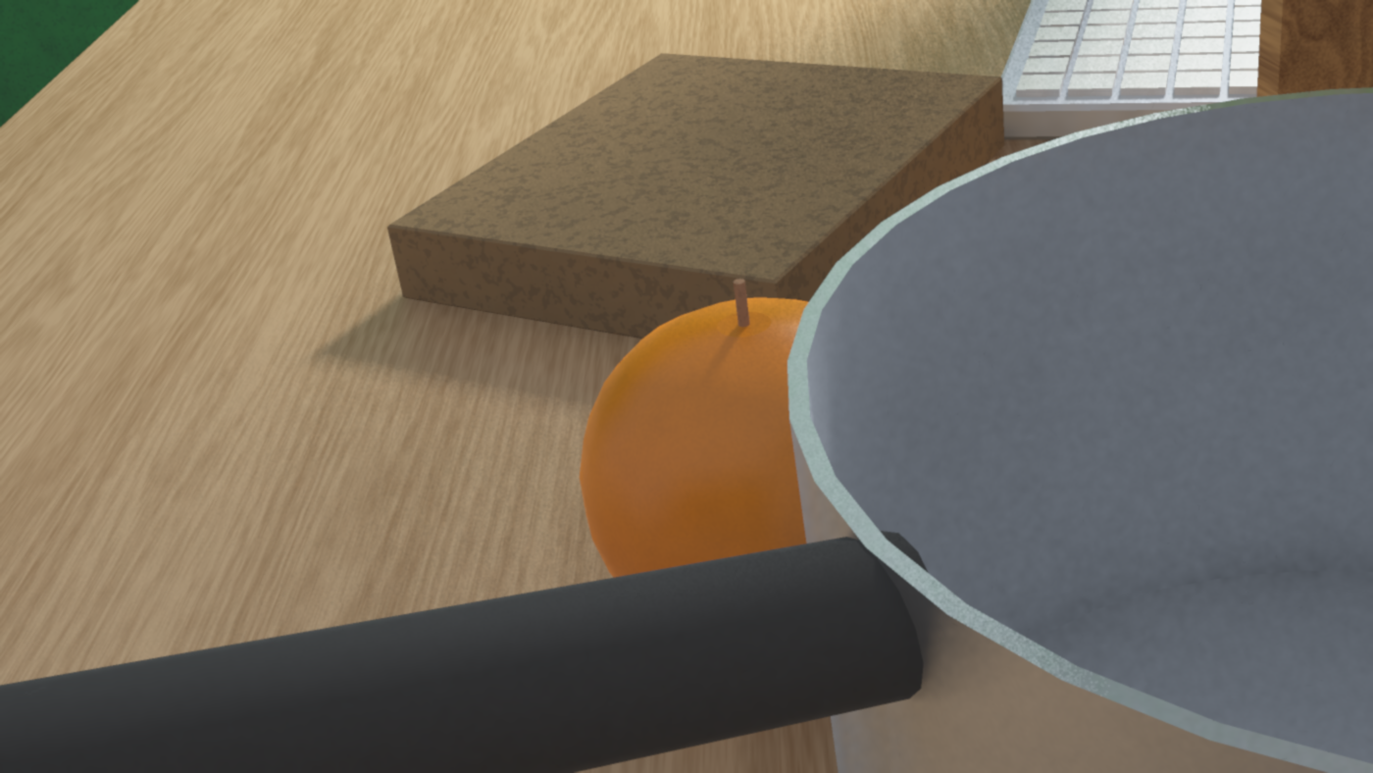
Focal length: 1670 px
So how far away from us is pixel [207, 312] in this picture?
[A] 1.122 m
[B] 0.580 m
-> [B] 0.580 m
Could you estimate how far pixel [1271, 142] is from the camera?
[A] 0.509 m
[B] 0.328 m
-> [B] 0.328 m
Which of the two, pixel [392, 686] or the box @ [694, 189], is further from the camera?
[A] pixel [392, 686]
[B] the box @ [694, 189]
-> [B] the box @ [694, 189]
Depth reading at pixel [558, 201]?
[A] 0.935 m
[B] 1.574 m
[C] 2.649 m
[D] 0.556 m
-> [D] 0.556 m
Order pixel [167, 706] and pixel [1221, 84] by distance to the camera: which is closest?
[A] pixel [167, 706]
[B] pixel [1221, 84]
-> [A] pixel [167, 706]
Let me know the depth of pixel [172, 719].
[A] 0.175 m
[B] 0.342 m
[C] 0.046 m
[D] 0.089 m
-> [A] 0.175 m
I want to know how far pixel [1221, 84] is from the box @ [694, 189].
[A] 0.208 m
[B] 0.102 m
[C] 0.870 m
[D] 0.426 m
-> [A] 0.208 m
